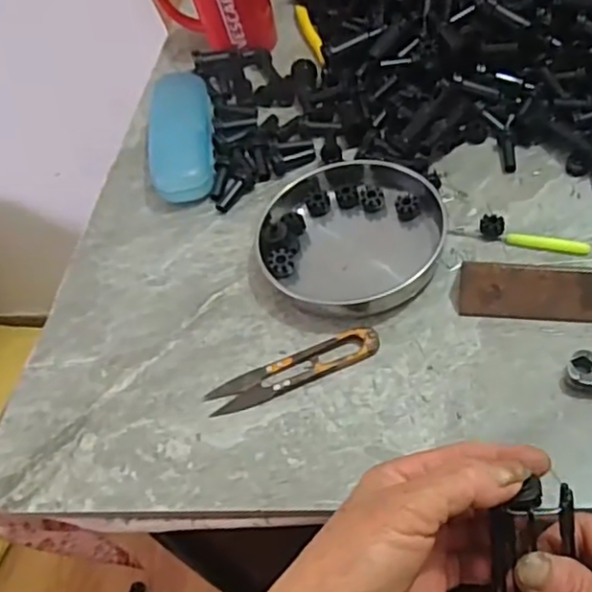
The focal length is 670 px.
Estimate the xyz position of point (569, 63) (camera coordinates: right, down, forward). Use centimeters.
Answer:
(25.1, -21.3, 57.7)

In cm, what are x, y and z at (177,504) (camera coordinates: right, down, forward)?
(-6.7, 12.8, 42.8)

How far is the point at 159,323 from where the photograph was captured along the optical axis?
52.3 cm

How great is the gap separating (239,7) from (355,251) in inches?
11.89

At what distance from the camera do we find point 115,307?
0.544 metres

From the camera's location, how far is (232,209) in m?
0.584

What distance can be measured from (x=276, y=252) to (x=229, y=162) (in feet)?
0.417

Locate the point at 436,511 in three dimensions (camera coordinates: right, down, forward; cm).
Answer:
(6.0, 9.2, 27.4)

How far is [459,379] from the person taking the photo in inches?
17.16

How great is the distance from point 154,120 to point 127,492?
0.342 metres

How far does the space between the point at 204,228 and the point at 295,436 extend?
0.702 ft

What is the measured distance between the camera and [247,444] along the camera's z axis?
0.444 metres

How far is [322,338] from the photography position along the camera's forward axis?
0.476 metres

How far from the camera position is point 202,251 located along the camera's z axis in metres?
0.562

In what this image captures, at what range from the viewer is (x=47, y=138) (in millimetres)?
1761

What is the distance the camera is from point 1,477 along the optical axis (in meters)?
0.471

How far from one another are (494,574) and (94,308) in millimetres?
362
